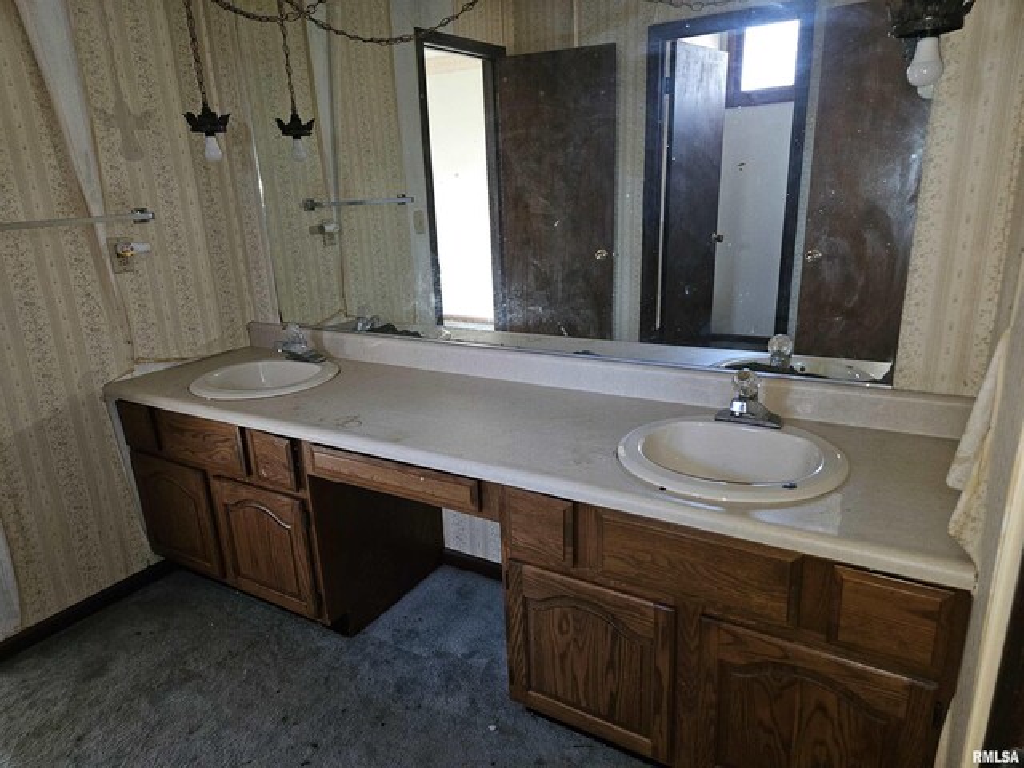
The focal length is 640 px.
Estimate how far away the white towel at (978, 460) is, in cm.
94.1
